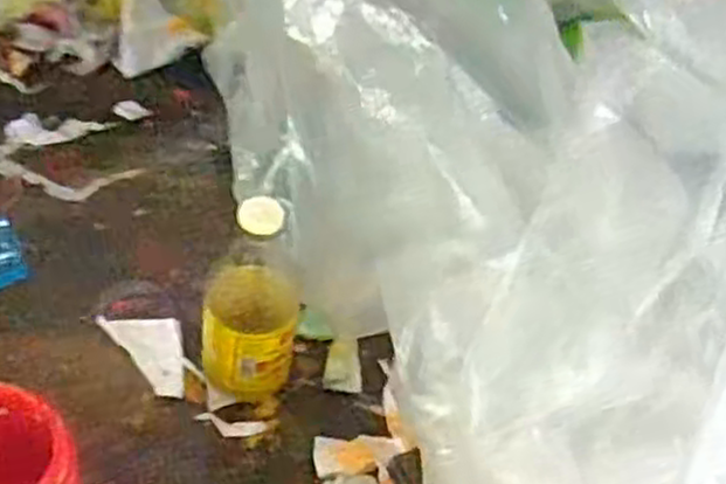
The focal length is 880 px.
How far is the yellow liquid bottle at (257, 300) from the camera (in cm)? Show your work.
Edge pixels: (270, 196), (237, 402)
Physical span ≈ 14.3 cm
Span in the image = √((270 - 237)² + (402 - 196)²) = 209 px
Distance from the camera = focal length × physical span / span in the image = 880 × 14.3 / 209 = 60.2 cm
